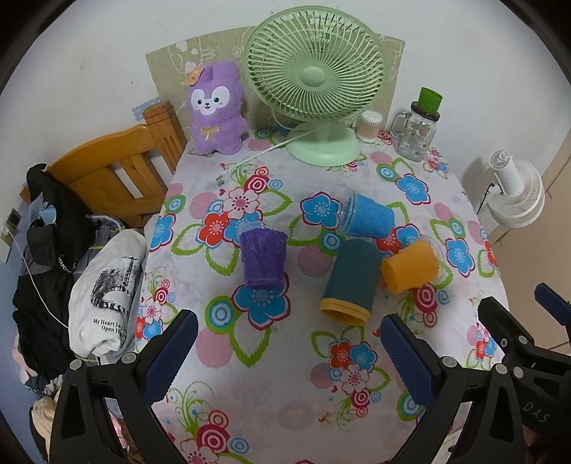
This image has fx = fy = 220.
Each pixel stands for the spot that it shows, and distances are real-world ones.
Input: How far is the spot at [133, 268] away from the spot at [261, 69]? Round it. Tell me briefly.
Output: Estimated: 54cm.
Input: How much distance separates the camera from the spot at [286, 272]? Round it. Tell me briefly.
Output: Somewhere near 33cm.
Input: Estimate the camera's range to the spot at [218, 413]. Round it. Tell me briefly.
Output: The camera is 23cm from the spot at [218, 413].
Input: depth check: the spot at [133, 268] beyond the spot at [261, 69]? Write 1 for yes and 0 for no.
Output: 1
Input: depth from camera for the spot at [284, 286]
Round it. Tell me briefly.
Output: The camera is 32cm from the spot at [284, 286].
